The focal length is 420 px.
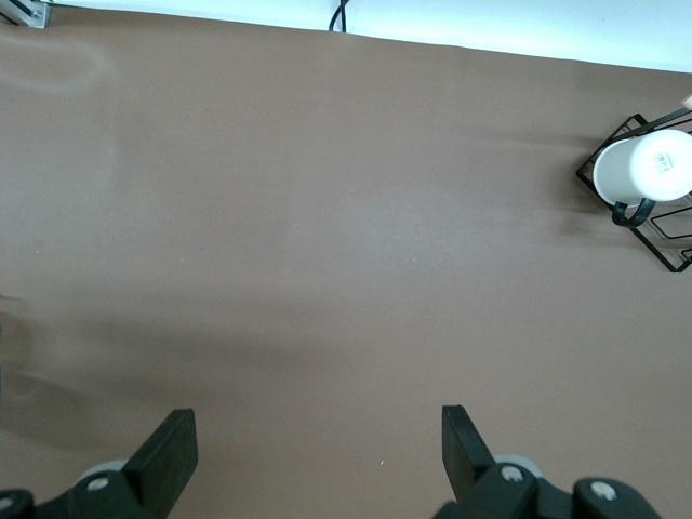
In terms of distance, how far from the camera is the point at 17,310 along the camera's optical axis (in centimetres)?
65.1

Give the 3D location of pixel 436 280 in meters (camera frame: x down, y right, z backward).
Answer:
(0.030, 0.136, -0.650)

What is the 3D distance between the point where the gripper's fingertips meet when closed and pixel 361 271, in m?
0.489

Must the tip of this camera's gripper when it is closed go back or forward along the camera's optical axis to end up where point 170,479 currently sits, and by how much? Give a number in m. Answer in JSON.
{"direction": "back", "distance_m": 0.037}

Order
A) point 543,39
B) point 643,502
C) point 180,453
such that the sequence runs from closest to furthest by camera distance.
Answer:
point 643,502 → point 180,453 → point 543,39

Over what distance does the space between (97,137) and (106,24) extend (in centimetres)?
17.8

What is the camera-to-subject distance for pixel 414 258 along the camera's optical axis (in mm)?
650

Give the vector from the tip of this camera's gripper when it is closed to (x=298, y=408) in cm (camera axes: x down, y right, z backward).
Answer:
(16.9, -6.7, -48.7)

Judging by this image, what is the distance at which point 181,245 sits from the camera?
65.0 centimetres

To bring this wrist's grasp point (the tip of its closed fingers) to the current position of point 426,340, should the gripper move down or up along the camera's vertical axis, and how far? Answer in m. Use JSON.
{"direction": "down", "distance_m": 0.063}

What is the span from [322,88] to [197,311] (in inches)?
15.72

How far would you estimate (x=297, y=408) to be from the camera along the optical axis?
0.651 meters

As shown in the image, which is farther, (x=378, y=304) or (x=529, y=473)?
(x=378, y=304)

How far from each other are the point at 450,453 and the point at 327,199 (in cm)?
54.0

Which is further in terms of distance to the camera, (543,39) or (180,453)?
(543,39)

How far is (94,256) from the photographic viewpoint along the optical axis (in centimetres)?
65.1

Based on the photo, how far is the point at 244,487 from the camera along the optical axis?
0.652m

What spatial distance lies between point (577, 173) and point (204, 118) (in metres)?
0.587

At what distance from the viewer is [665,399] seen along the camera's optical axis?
650mm

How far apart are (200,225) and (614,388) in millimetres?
696

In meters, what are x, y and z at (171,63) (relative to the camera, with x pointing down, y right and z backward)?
(-0.310, -0.277, -0.649)

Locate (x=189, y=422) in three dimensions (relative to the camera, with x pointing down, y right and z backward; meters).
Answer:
(0.056, -0.055, -0.145)

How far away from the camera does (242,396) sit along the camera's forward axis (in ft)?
2.136

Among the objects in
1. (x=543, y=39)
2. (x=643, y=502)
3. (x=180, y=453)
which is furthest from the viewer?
(x=543, y=39)

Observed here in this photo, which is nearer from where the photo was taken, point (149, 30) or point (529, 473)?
point (529, 473)

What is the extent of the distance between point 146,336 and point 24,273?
217 mm

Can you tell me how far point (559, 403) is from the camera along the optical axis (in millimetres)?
650
